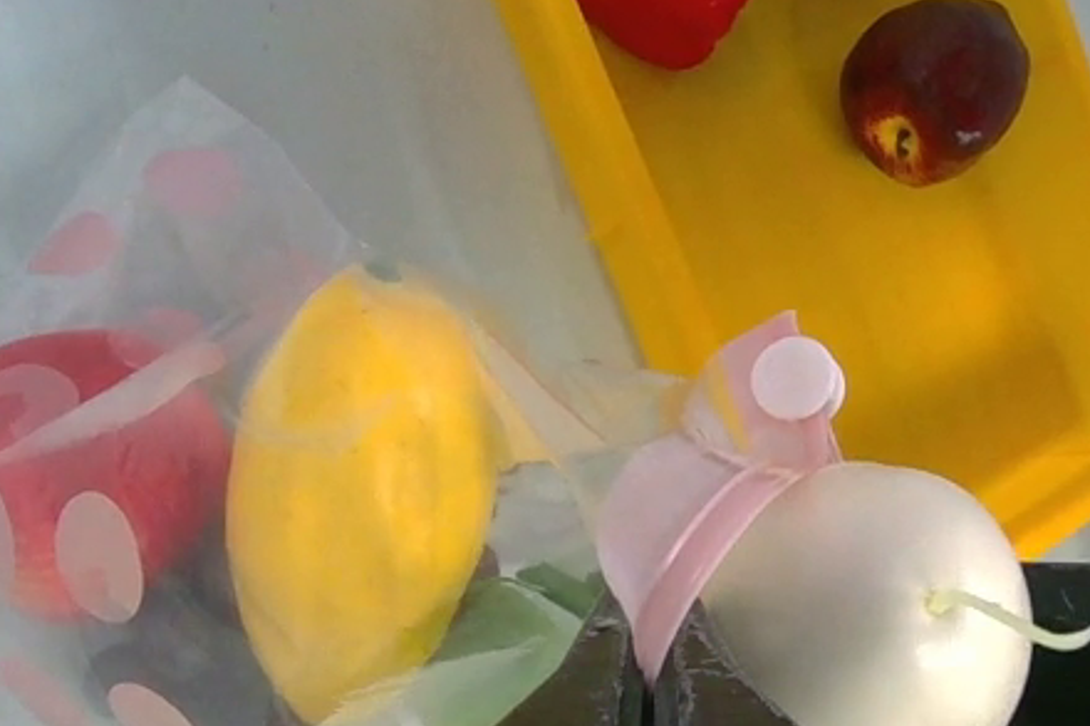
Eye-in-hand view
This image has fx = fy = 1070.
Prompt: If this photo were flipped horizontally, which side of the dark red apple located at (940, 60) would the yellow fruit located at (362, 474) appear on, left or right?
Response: right

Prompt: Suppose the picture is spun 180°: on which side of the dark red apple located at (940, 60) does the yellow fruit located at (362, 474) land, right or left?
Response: right

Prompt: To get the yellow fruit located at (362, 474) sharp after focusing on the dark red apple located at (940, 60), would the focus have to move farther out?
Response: no

